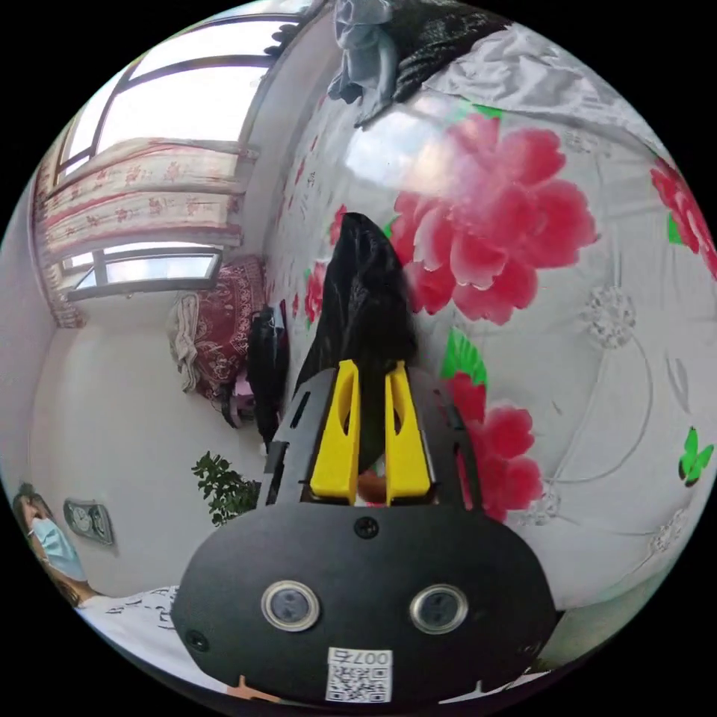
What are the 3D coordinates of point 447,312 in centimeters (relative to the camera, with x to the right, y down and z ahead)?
(9.1, -5.5, 20.3)

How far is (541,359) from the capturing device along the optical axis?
126 millimetres

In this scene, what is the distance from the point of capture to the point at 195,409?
1653 mm

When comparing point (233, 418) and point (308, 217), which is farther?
point (233, 418)

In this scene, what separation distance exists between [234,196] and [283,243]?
1.054 m

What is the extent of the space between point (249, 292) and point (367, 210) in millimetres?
1834

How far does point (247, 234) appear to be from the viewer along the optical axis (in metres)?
1.695

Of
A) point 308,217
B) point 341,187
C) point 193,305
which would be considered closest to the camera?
point 341,187

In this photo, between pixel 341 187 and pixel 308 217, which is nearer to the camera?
pixel 341 187

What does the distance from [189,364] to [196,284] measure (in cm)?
79.7

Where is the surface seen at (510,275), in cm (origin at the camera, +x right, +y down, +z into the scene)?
(12.7, -7.6, 14.0)

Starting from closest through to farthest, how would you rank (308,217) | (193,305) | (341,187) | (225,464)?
(341,187), (308,217), (225,464), (193,305)

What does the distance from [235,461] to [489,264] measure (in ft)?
6.872

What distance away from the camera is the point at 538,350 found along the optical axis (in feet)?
0.418

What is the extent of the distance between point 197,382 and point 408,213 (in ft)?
6.824

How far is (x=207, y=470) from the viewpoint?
38.75 inches

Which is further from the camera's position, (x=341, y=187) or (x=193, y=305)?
(x=193, y=305)

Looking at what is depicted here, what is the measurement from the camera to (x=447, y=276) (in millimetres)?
199

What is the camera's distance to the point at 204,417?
5.433ft

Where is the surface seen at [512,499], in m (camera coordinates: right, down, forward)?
(0.138, 0.120, 0.136)

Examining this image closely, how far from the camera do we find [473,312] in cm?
17.6

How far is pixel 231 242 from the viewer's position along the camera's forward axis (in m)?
1.674

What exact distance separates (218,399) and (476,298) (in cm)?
211.9
